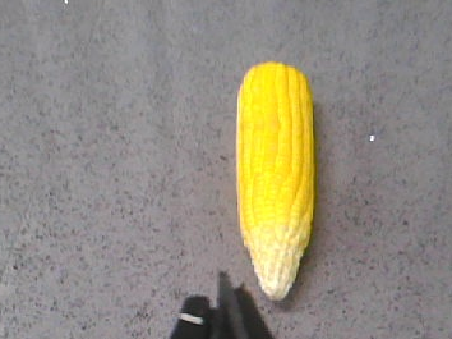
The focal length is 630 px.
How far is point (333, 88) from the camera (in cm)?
48.7
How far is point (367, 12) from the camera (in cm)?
57.1
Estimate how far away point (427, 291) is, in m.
0.349
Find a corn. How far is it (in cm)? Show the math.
Position in the image: (273, 129)
Opposite edges: (237, 182), (312, 180)
Apparent span = sqrt((312 - 237)**2 + (182 - 180)**2) = 75 px
Physical span ~ 4.4 cm
Distance = focal length * physical span / apparent span = 630 * 4.4 / 75 = 37.0 cm
